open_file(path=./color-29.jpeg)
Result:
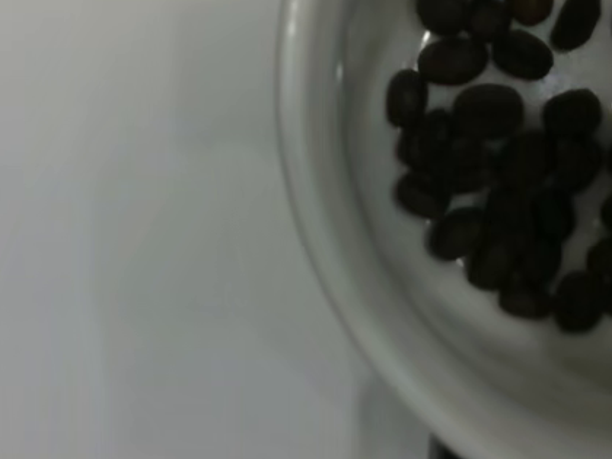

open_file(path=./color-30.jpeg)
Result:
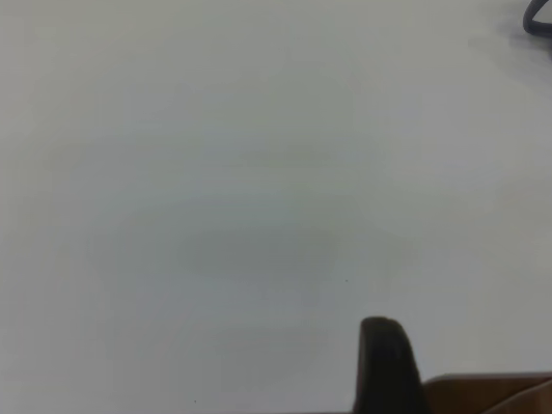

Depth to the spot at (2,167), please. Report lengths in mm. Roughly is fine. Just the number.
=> 543
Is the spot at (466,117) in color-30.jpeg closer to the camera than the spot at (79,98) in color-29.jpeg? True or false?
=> False
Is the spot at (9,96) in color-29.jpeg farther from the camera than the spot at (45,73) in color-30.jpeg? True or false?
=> False
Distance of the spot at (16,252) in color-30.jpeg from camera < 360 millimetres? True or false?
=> False
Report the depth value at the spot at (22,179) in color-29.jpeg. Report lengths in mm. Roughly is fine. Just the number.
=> 204
